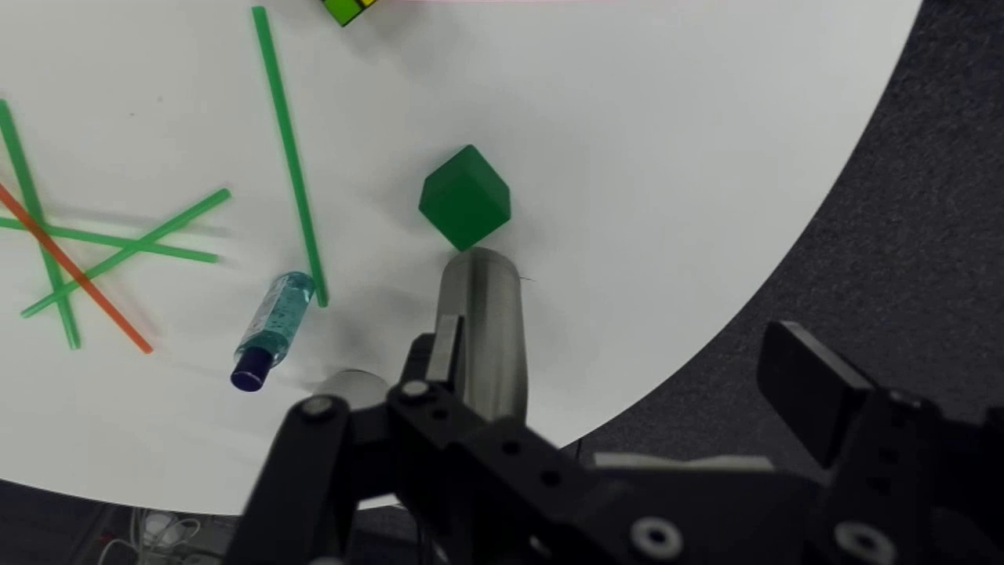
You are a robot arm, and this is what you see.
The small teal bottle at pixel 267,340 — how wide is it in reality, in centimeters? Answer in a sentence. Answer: In reality, the small teal bottle at pixel 267,340 is 3.8cm wide.
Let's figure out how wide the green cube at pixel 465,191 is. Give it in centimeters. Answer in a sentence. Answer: A grasp on the green cube at pixel 465,191 requires a jaw opening of about 6.4cm.
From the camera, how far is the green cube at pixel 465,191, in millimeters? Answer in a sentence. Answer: The estimated depth of the green cube at pixel 465,191 from the camera is 423mm.
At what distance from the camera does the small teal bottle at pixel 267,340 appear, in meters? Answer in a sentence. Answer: From the lens, the small teal bottle at pixel 267,340 is about 0.461m away.
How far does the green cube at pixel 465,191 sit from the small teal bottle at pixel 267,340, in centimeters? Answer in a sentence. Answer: The green cube at pixel 465,191 lies at a distance from the small teal bottle at pixel 267,340 of about 20.1cm.
